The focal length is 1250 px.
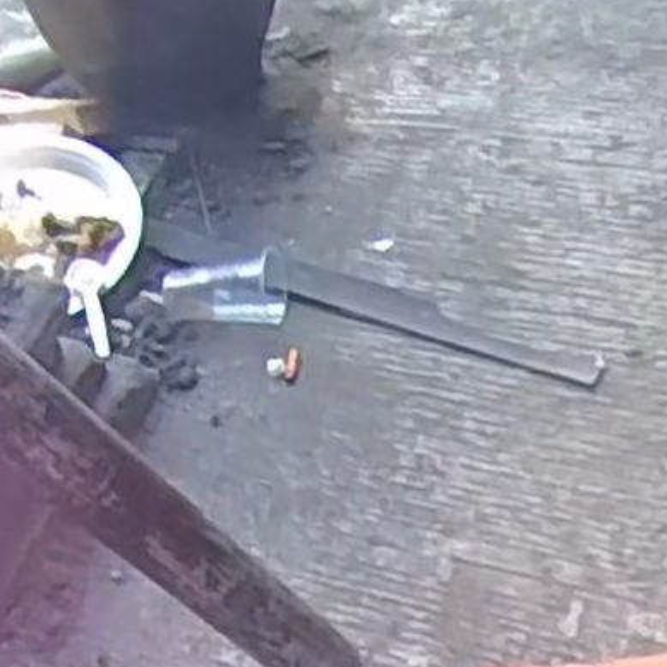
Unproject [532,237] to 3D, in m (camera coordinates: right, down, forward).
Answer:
(0.184, -0.089, 1.148)

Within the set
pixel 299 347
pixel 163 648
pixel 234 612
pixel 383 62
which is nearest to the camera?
pixel 234 612

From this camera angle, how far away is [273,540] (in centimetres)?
90.9

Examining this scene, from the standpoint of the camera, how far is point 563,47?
54.89 inches

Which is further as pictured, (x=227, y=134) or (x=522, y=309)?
(x=227, y=134)

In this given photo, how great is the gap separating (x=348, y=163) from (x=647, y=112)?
309mm

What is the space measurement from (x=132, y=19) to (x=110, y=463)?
30.25 inches

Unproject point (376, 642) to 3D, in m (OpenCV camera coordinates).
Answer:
(0.029, 0.205, 0.833)

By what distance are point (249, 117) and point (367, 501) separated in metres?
0.602

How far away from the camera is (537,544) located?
0.878 metres

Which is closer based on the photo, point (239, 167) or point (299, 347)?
point (299, 347)

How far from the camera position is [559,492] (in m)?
0.913

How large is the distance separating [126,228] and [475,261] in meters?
0.322

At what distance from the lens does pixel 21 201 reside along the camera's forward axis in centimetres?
119.6

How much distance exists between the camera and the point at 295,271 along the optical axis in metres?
1.130

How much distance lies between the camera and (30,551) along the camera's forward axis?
0.885m

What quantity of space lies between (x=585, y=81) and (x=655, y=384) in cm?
46.9

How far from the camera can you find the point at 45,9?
130.6cm

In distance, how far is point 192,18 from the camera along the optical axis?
130.7 cm

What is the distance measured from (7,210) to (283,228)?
0.263 m

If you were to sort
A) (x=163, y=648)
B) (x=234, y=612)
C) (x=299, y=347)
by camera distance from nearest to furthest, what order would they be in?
(x=234, y=612) → (x=163, y=648) → (x=299, y=347)

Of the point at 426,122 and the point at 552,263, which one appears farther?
the point at 426,122

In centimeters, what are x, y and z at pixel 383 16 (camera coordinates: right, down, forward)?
(6.1, -39.0, 152.5)
